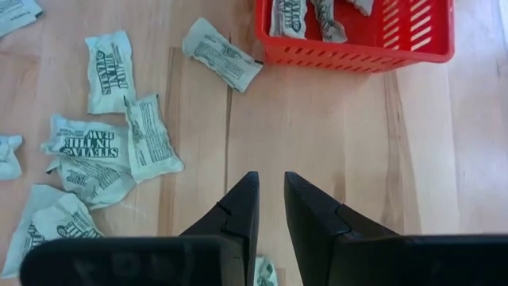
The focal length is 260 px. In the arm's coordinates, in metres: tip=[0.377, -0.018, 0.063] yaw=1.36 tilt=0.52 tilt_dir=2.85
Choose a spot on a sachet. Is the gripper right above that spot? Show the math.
Sachet: pixel (90, 149)
Where the gripper would land: (262, 184)
Offset right in the picture ≈ -0.111 m
Offset up in the picture ≈ 0.021 m
Picture right, in the arm's axes = (cos(yaw), sin(yaw)) = (cos(1.36), sin(1.36)) = (0.209, 0.978)
Picture up, in the arm's axes = (-sin(yaw), cos(yaw)) = (-0.978, 0.209)
Move = offset right * picture right + offset up * picture up = -0.111 * (0.209, 0.978) + 0.021 * (-0.978, 0.209) = (-0.044, -0.104) m
New position = tip + move = (0.377, -0.018) + (-0.044, -0.104) = (0.333, -0.122) m
Length of the move = sqrt((-0.044)^2 + (-0.104)^2) = 0.113 m
Lined up (within 0.02 m)? 0.113 >= 0.02, so no
